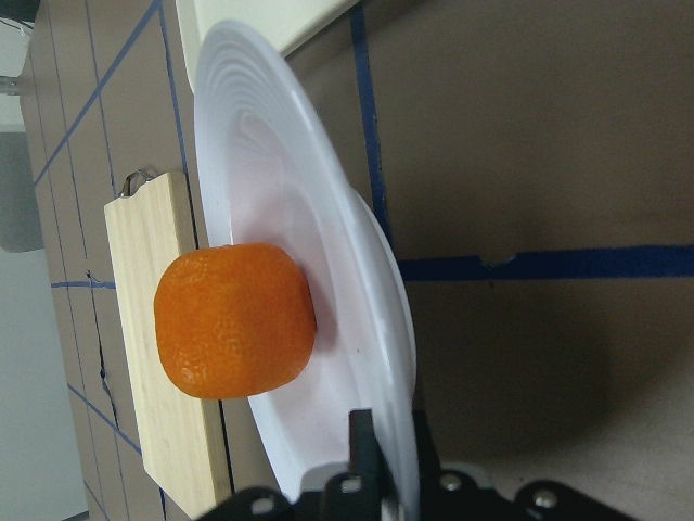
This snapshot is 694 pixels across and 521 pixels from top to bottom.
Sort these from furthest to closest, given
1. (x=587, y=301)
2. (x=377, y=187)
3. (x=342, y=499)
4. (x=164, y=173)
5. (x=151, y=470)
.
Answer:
(x=151, y=470), (x=164, y=173), (x=377, y=187), (x=587, y=301), (x=342, y=499)

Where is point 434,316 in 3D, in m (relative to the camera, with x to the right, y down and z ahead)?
(0.035, 0.026, 0.218)

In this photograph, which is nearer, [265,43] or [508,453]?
[265,43]

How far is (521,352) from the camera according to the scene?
0.606 ft

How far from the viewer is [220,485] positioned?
17.12 inches

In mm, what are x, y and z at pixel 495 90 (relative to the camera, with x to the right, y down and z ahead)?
(50, -59, 178)

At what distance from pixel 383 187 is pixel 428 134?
0.120ft

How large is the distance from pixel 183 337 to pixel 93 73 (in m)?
0.559

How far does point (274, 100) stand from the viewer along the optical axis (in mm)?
161

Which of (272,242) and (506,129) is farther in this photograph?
(272,242)

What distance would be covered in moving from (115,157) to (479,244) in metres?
0.524

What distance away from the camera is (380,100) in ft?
0.738

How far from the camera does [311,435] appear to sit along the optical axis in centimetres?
23.4

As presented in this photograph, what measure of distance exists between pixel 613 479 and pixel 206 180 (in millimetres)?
216

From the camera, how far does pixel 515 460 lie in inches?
7.61

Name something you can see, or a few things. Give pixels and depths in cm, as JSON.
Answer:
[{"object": "orange", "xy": [234, 320], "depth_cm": 18.6}]

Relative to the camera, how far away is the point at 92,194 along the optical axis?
0.700 meters

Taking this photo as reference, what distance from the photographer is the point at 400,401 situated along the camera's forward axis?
0.384ft
